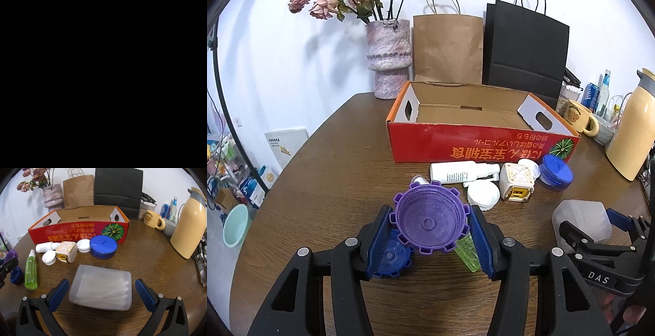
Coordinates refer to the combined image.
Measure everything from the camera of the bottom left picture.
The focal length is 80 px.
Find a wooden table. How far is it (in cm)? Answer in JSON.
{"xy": [148, 258], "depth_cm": 19.1}
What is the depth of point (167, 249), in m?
0.226
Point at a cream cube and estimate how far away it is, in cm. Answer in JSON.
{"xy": [66, 252], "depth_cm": 15.4}
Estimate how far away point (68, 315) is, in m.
0.096
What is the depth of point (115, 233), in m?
0.200
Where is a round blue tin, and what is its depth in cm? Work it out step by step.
Position in the image: (103, 247)
Opposite edges: (90, 247), (117, 247)
Span in pixels = 117 - 90 = 27 px
Physical span ≈ 6.2 cm
Distance = focal length * physical span / span in pixels = 80 * 6.2 / 27 = 18.4 cm
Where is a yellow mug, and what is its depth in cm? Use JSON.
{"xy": [154, 221], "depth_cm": 32.0}
